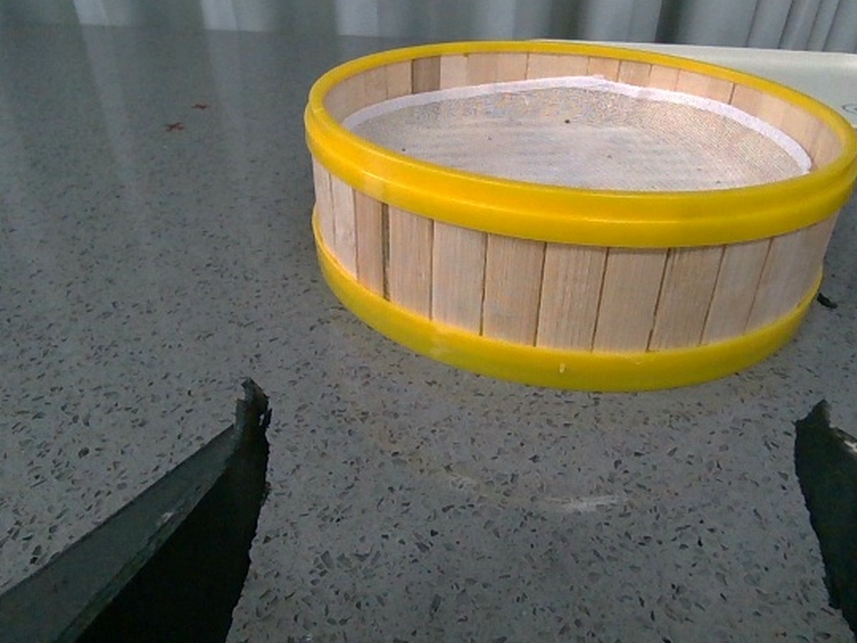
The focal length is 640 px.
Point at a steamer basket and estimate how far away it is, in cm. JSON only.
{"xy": [506, 279], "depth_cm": 18.8}
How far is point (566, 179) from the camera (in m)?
0.281
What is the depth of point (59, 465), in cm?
16.7
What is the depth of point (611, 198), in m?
0.171
